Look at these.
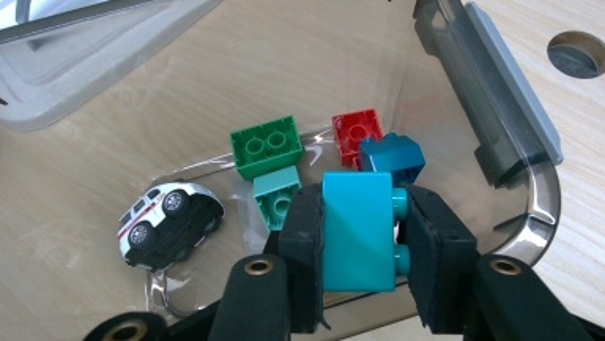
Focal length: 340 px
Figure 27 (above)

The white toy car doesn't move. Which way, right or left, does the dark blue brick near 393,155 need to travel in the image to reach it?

left

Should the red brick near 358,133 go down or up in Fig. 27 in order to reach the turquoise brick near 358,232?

down

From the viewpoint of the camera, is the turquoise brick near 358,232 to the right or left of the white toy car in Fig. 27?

right

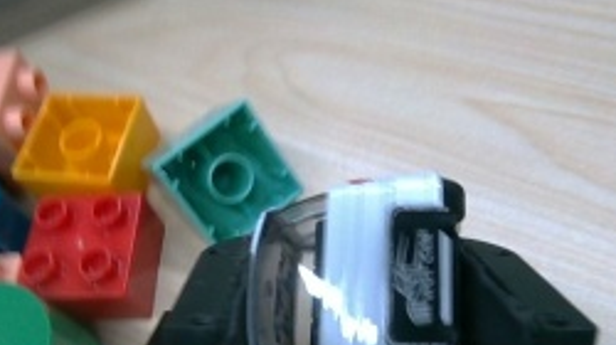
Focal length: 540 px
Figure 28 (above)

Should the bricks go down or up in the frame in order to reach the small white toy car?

down

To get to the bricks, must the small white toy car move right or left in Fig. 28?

left

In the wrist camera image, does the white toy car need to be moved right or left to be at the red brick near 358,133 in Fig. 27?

right

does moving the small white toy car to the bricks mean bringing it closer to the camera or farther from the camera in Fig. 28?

farther

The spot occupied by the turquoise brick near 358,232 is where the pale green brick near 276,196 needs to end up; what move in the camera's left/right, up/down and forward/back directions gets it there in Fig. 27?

right by 1.7 in / down by 0.3 in / back by 5.3 in

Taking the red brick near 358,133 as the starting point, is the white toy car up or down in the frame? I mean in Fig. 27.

down

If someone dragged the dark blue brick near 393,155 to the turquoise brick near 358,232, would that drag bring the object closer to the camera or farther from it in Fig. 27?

closer

